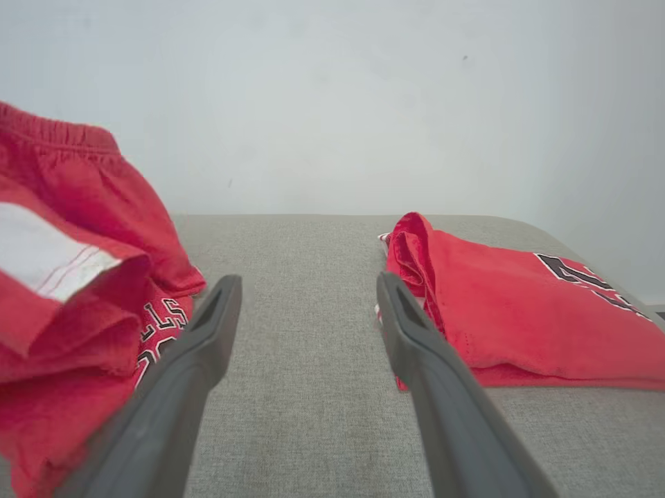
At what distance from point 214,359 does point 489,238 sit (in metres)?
0.414

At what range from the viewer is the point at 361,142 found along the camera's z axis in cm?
59.0

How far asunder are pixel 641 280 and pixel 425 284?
75.6cm

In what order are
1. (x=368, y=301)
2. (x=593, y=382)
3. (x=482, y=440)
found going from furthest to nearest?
1. (x=368, y=301)
2. (x=593, y=382)
3. (x=482, y=440)

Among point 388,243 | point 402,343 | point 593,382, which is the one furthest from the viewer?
point 388,243

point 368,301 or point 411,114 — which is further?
point 411,114

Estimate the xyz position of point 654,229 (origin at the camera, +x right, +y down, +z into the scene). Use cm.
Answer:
(63.9, -3.9, 67.3)

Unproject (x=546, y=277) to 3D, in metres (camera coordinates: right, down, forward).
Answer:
(0.181, 0.024, 0.288)

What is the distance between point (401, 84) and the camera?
0.557m

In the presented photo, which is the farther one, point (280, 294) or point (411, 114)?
point (411, 114)

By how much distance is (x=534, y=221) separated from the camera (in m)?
0.659

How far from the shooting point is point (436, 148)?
1.961 ft

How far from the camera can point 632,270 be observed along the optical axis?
71.2cm

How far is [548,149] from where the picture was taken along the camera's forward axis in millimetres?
606

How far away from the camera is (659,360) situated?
215mm

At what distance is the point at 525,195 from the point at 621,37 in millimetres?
267

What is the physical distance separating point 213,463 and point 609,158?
76.1cm

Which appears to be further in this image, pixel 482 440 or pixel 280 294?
pixel 280 294

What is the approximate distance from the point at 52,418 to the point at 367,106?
0.554 meters

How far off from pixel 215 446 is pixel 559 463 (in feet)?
0.622

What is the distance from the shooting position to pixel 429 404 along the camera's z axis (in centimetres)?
7.2

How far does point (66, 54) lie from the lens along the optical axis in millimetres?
514

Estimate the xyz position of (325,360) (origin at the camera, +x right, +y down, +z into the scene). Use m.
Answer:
(-0.004, 0.077, 0.231)
